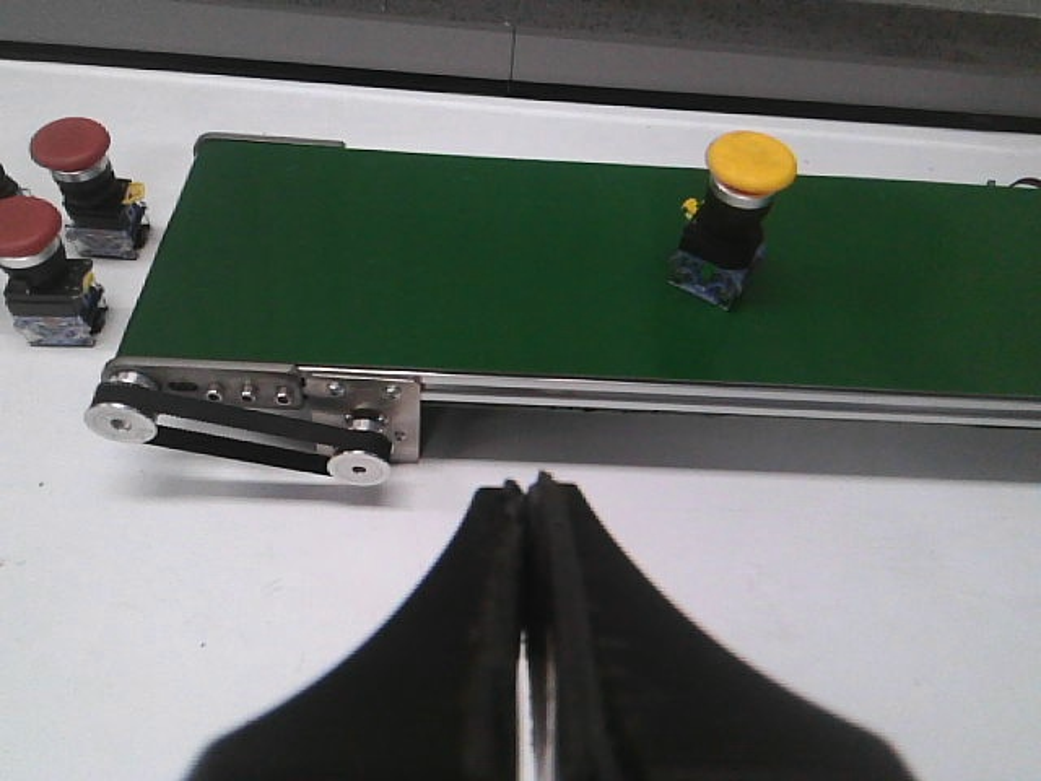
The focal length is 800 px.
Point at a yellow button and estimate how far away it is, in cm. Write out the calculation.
Location: (750, 161)
Endpoints: (708, 162), (796, 162)
Span in the image = 796 - 708 = 88 px
Real span ≈ 3.7 cm
Depth = focal length × real span / span in the image = 800 × 3.7 / 88 = 33.6 cm
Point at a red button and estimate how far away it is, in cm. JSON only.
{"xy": [70, 145], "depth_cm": 40.7}
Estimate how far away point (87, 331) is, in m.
0.41
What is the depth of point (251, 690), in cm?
32.3
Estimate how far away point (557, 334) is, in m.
0.36
